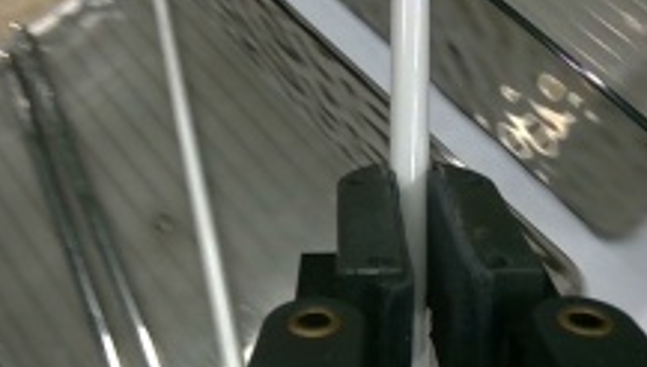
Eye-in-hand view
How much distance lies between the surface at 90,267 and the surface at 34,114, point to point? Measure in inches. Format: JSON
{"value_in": 3.1}
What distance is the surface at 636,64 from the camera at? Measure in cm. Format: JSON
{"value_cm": 27.7}
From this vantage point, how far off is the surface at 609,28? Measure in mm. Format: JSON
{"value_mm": 286}
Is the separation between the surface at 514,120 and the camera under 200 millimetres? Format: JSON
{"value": false}
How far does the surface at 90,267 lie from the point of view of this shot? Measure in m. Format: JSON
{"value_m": 0.260}
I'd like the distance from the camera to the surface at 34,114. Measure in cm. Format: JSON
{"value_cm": 29.2}
